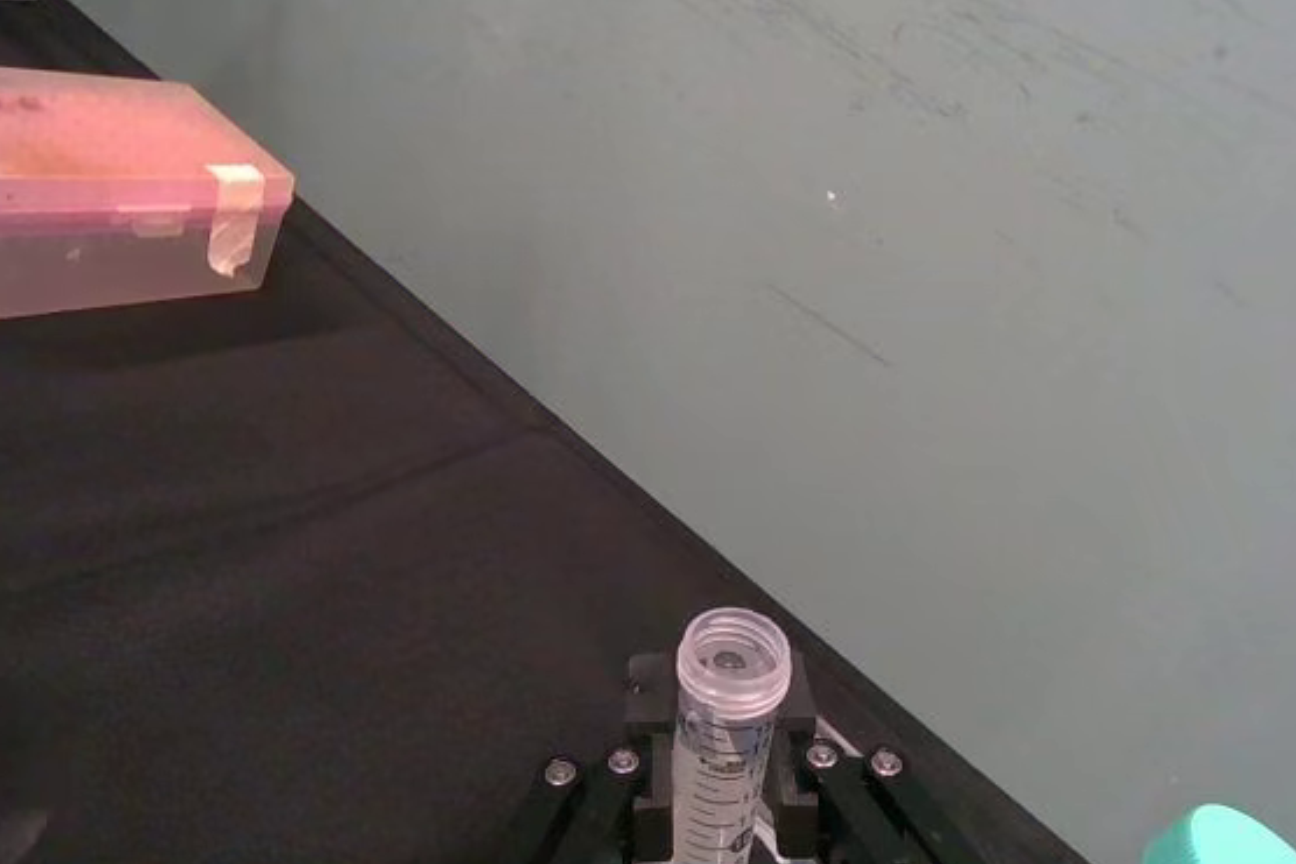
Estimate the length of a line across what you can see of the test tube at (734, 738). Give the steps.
Physical size ≈ 1.5 cm
Edge pixels: (673, 736), (769, 740)
Apparent size = √((769 - 673)² + (740 - 736)²) = 96 px
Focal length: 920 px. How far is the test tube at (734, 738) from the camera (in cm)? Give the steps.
Distance = focal length · physical size / apparent size = 920 · 1.5 / 96 = 14.4 cm
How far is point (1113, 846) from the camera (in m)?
0.684
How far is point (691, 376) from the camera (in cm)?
78.1
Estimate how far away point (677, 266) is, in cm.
76.4
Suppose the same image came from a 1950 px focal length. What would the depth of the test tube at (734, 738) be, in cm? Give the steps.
Distance = focal length · physical size / apparent size = 1950 · 1.5 / 96 = 30.5 cm
